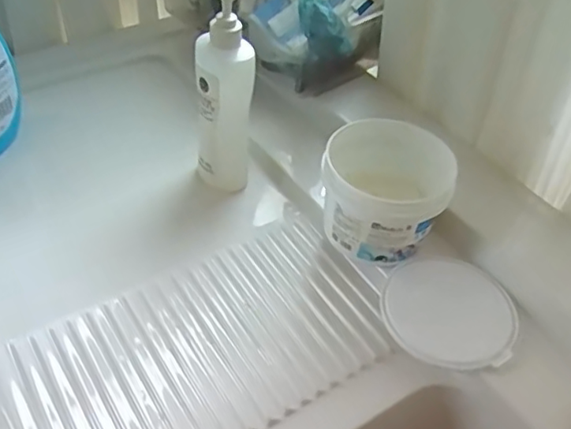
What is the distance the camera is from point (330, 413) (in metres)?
0.511

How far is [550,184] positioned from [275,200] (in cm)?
31.8

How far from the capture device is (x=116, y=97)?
0.912 m

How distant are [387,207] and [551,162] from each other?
0.653ft

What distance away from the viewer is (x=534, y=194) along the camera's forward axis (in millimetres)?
648

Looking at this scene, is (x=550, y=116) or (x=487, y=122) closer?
(x=550, y=116)

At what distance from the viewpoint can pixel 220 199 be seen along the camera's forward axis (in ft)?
2.320

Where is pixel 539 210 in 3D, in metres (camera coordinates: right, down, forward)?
(0.284, -0.004, 0.658)

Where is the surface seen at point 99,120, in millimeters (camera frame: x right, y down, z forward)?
(-298, -151, 941)

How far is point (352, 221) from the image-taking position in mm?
559

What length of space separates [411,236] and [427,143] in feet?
0.308

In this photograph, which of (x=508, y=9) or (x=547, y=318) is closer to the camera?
(x=508, y=9)

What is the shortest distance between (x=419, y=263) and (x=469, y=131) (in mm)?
193

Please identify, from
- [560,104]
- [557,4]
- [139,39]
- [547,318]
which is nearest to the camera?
[557,4]

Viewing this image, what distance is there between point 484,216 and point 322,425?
33.0cm

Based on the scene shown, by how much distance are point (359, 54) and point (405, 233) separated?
301 millimetres

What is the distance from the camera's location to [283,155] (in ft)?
2.694

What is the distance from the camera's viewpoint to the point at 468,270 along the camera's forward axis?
0.579 metres

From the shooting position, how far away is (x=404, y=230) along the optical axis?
1.826ft

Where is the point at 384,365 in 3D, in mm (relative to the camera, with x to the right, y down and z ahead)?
(92, 140, 545)

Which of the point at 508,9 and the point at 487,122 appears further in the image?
the point at 487,122

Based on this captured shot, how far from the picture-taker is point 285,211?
0.764m

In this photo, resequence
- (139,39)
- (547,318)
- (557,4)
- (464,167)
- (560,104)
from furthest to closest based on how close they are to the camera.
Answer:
(139,39) → (464,167) → (547,318) → (560,104) → (557,4)
